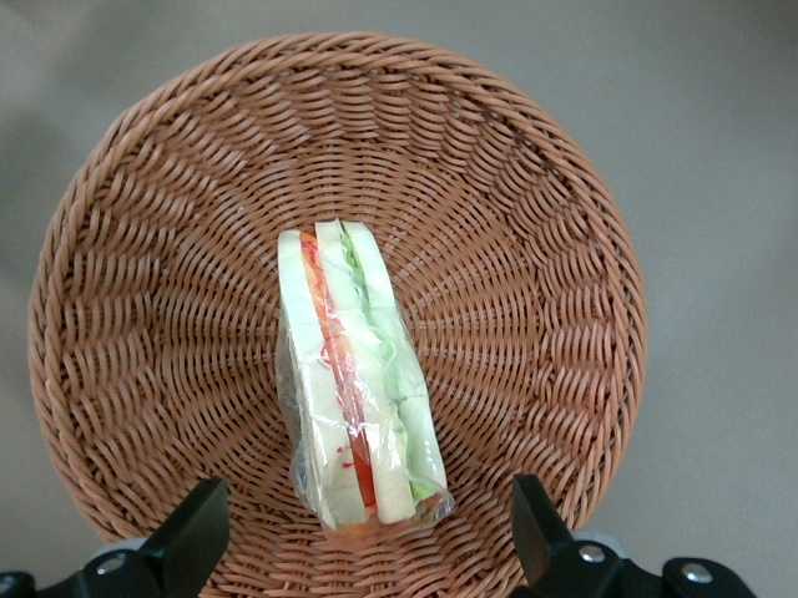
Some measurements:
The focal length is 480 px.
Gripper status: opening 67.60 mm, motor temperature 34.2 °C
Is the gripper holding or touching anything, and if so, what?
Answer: The gripper is open and isn't holding anything.
To aim straight at the wrapped wedge sandwich at (355,380), how far up or down in the gripper's own frame should the gripper travel?
Answer: up by 1.9cm
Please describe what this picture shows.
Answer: A sandwich in clear plastic wrap lies in a round brown wicker basket on a plain grey surface, with two black gripper fingers at the bottom edge of the view.
left or right for the round reddish-brown wicker basket at (139,251)
Answer: left
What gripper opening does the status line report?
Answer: The reported gripper opening is 67.60 mm.
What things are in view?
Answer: Wrapped sandwich, wicker basket, gripper fingers, grey surface
